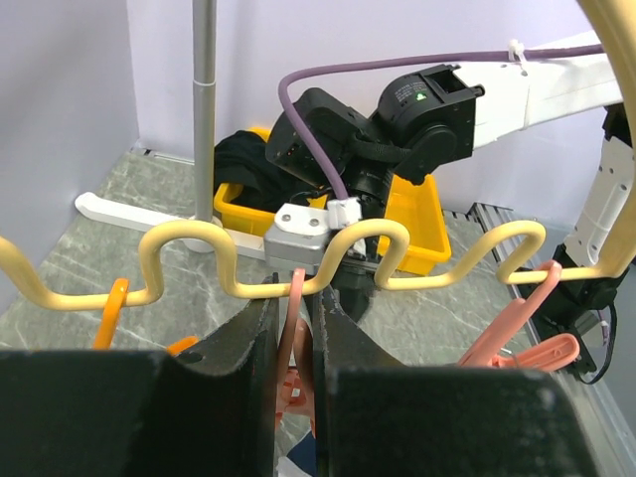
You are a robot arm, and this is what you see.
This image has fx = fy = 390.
<question>What's the depth of the spot at column 615, row 83 in this frame (inches)? Just the number.</question>
<answer>12.5</answer>
<question>For the spot at column 23, row 305 and the spot at column 540, row 220, which is farther from the camera?</question>
<answer>spot at column 540, row 220</answer>
<question>Tell me if the spot at column 34, row 55 is beyond 9 inches from the camera.</question>
<answer>Yes</answer>
